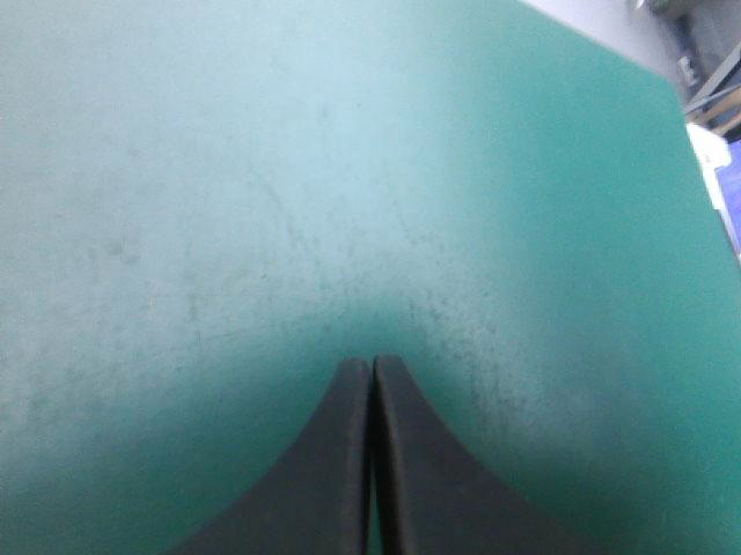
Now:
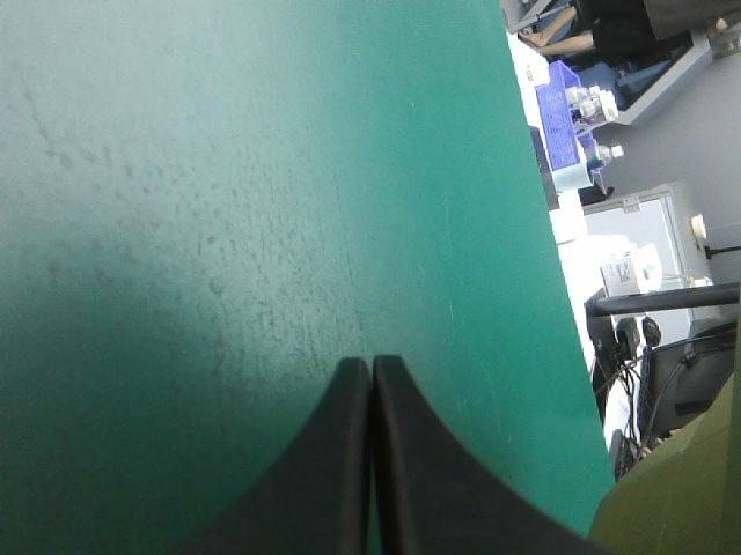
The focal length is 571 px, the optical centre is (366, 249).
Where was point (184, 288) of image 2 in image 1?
[470, 339]
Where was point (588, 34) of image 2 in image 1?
out of view
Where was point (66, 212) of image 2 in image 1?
[409, 286]
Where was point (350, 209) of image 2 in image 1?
[568, 287]
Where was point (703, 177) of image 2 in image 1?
out of view
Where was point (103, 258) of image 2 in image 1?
[428, 315]
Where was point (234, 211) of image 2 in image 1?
[493, 287]
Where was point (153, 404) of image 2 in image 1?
[462, 415]
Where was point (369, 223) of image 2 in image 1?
[584, 298]
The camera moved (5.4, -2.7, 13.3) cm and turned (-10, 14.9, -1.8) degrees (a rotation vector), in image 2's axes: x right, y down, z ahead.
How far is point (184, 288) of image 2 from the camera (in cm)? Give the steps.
In image 1: (470, 339)
Lens distortion: small
Corrected for the turn = (470, 339) rotated by (10, -14.9, 1.8) degrees = (318, 238)
Shift in x = 318 − 184 = 134 px
Pixels from centre = 318 − 366 = -48 px
Depth = (focal length × move right − pixels from centre × move ahead) / shift = (571 × 5.4 − (-48) × 13.3) / 134 = (3083.4 − (-638.4)) / 134 = 3721.8 / 134 = 27.8 cm
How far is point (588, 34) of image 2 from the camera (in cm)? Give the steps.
In image 1: out of view, so can't triangulate
Estimated depth ≈ 367.0 cm
